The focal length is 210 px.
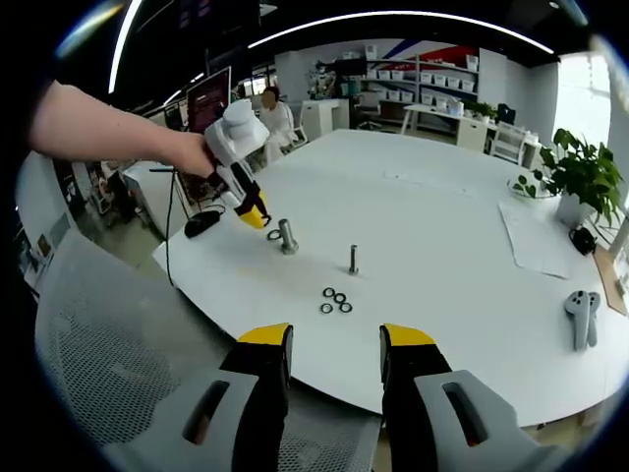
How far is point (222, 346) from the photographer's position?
0.257 metres

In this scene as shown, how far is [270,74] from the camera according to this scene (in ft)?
13.814

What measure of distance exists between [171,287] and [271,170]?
53.9 centimetres

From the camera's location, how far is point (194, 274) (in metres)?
0.367

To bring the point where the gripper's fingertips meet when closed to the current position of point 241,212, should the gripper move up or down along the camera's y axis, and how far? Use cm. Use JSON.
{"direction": "up", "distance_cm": 9.2}

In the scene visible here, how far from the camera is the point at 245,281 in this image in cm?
34.9

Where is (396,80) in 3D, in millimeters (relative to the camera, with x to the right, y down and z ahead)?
(1721, -3940, 3949)

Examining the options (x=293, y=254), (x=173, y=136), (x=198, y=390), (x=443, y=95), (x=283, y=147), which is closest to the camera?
(x=198, y=390)

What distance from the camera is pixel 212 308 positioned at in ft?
1.003

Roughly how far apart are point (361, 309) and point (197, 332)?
0.907ft

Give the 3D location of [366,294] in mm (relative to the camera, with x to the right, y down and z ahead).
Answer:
(59, 91, 313)

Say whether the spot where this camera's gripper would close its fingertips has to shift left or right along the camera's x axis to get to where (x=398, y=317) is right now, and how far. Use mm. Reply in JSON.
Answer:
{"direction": "right", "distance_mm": 91}

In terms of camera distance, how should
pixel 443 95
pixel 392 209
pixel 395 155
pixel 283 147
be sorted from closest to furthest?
1. pixel 392 209
2. pixel 395 155
3. pixel 283 147
4. pixel 443 95

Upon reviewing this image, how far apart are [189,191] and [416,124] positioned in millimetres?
4899

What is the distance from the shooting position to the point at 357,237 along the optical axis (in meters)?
0.414

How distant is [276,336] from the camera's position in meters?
0.088

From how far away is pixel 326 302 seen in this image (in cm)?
30.8

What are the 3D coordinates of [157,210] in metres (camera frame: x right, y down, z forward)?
(-1.765, -0.261, 1.600)

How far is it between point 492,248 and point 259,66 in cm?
646.3

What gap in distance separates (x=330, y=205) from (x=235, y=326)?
1.162 ft

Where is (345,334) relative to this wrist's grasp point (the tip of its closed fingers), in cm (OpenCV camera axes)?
(1.2, 8.1, 13.7)

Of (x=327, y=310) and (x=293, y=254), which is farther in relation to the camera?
(x=293, y=254)

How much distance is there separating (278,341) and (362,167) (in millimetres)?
675

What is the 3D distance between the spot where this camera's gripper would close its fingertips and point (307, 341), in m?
0.167

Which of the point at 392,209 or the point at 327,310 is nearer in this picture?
the point at 327,310

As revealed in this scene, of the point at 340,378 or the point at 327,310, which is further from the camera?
the point at 327,310

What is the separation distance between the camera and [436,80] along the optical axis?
3394 mm
